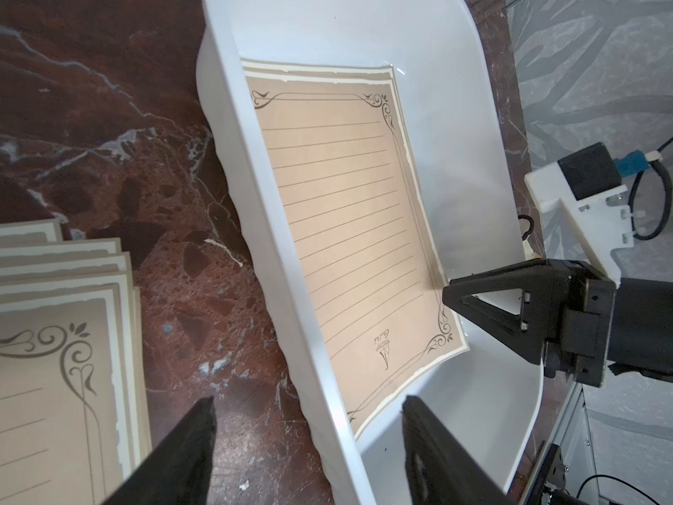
Is it the surface at (156, 437) or the surface at (45, 290) that's closer to the camera?
The surface at (45, 290).

Check: the surface at (467, 283) nearer than 10cm to camera? Yes or no?
No.

So how much further back is the surface at (554, 282) than the surface at (410, 432), then, in centimetres?
Approx. 12.5cm.

